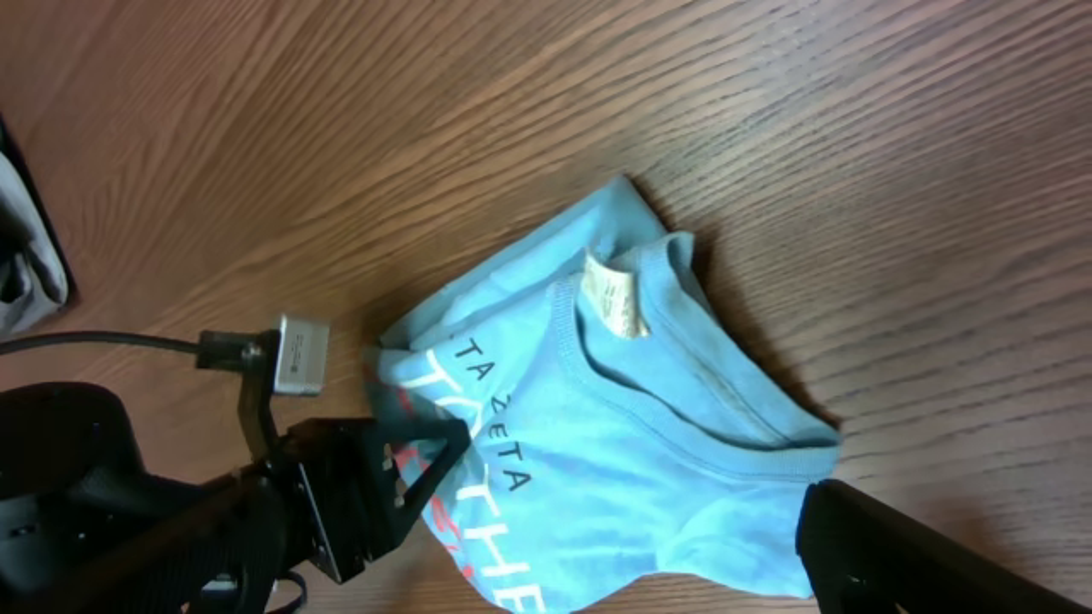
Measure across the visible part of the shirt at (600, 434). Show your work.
Real span ≈ 20.3 cm
Edge pixels: (476, 267), (707, 578)
Span in pixels = √((707 - 476)² + (578 - 267)²) = 387 px
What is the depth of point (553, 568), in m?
0.305
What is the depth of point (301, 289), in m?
0.397
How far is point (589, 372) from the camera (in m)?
0.262
